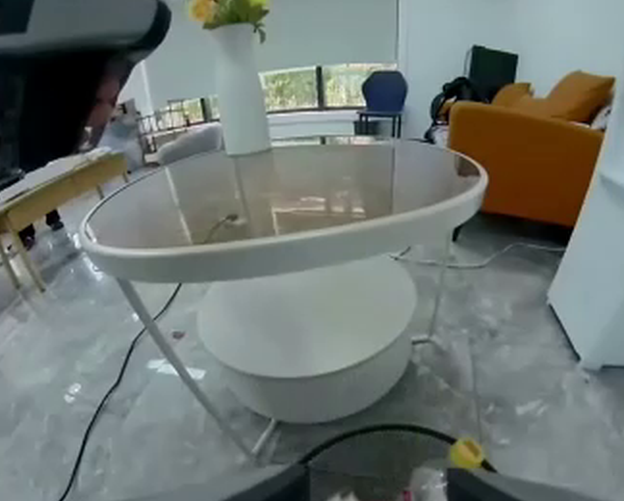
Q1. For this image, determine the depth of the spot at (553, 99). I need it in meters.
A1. about 1.066m

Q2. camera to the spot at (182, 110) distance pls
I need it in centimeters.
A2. about 430.6cm

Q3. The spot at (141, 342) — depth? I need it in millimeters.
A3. about 842mm

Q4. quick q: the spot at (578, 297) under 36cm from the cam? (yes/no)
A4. no

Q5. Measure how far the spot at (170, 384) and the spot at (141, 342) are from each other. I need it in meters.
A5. about 0.239m

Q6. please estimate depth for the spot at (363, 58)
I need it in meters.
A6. about 3.356m

